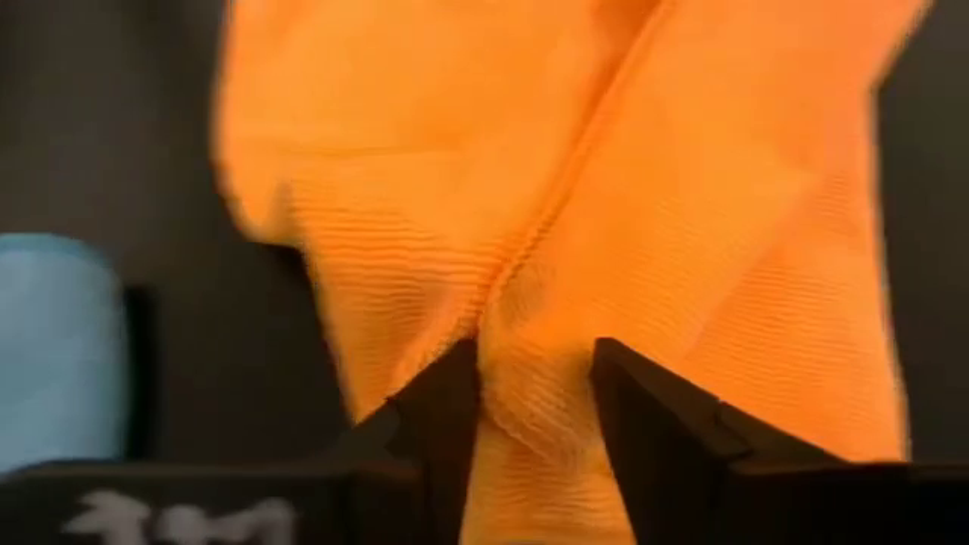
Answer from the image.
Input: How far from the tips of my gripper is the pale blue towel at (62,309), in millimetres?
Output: 130 mm
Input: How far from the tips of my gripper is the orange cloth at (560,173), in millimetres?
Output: 47 mm
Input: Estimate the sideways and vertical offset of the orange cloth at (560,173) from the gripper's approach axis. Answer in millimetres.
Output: right 8 mm, up 36 mm
